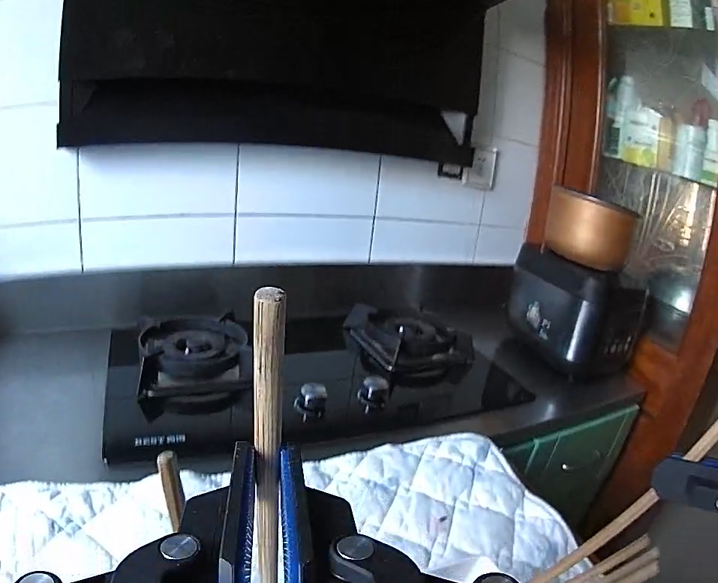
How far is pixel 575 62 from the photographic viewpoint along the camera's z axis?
1.087 meters

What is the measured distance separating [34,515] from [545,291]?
0.974 m

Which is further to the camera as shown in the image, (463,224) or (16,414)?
(463,224)

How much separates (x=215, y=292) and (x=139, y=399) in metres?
0.360

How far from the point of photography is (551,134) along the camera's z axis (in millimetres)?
1195

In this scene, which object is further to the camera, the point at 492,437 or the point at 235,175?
the point at 235,175

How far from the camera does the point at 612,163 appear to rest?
109.0 centimetres

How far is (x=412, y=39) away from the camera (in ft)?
2.892

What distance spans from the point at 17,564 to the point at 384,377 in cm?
65.3

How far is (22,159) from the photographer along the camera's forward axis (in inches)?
27.75

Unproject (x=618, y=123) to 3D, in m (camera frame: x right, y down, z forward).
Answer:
(0.718, -0.461, 1.052)

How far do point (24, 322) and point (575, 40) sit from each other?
1.554 metres

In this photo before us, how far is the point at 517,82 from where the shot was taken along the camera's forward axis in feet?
3.741

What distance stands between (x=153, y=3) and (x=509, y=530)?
966 millimetres

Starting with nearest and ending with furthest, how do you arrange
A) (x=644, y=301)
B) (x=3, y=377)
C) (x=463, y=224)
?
(x=3, y=377), (x=644, y=301), (x=463, y=224)

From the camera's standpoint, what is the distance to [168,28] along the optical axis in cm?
68.0

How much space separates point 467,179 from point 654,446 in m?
0.820

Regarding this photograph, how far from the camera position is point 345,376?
80.6 centimetres

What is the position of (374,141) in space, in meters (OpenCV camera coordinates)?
(0.040, -0.319, 0.951)

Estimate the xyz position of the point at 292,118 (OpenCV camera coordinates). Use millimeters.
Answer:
(-118, -343, 864)

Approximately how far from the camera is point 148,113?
74.4cm

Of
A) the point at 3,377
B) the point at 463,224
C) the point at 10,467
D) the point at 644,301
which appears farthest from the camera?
the point at 463,224

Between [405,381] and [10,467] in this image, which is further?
[405,381]
